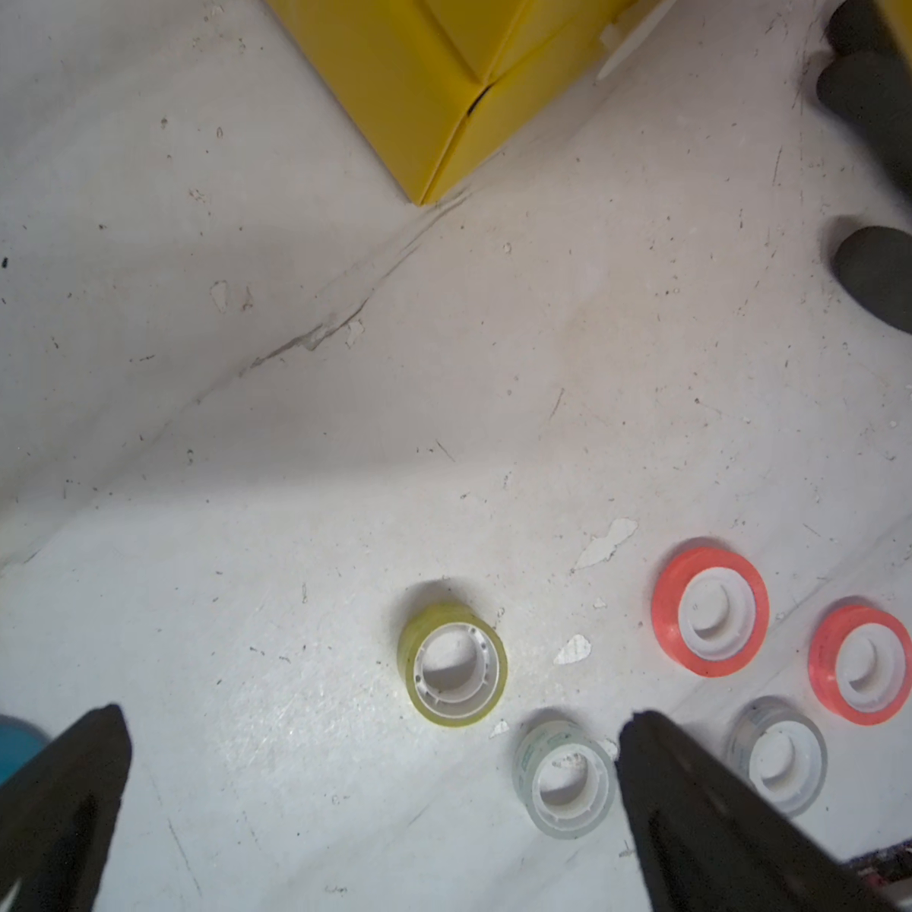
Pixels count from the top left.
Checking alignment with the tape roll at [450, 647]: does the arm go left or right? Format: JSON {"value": "right"}
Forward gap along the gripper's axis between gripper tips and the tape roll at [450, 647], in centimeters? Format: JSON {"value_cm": 10.0}
